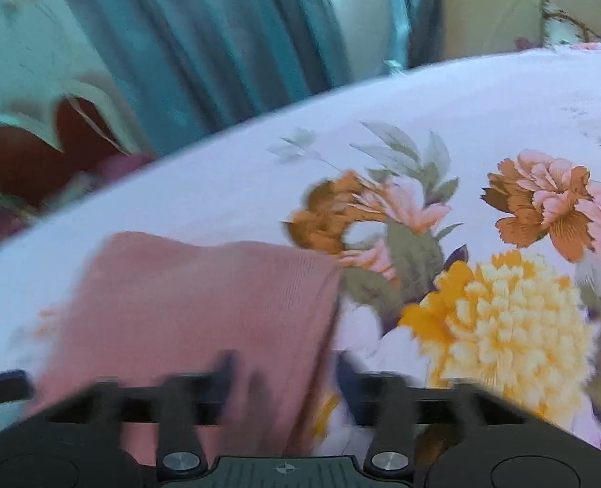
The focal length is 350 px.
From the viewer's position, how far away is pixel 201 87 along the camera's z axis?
44.32 inches

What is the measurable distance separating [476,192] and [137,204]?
14.84 inches

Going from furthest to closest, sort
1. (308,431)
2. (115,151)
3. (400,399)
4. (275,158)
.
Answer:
(115,151) > (275,158) > (308,431) > (400,399)

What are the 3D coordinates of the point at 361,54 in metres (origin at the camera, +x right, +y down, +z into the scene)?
(0.205, -0.632, 1.052)

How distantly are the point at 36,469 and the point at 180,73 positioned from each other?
1.26m

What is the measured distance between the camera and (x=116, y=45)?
3.230 feet

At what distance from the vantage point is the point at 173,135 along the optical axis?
4.052 feet

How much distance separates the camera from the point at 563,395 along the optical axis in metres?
0.12

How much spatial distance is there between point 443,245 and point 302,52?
1.00m

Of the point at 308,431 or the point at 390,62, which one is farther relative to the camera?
the point at 390,62

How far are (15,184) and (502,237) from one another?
204.9 centimetres

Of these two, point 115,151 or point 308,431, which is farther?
point 115,151

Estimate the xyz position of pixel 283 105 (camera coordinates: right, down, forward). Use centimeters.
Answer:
(-5.7, -48.4, 117.5)

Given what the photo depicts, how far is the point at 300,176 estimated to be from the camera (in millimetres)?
318

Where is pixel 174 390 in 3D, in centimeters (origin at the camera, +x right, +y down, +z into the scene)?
(-3.2, 3.7, 8.0)

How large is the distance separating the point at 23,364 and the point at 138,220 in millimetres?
215

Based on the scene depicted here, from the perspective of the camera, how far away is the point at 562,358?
0.14m

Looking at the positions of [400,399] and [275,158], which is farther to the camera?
[275,158]

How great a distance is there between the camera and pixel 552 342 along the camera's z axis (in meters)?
0.14

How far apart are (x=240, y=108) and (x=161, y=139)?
1.107ft

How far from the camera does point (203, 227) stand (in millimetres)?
318

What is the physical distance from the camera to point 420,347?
0.567ft

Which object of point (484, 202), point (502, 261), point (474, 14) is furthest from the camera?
point (474, 14)
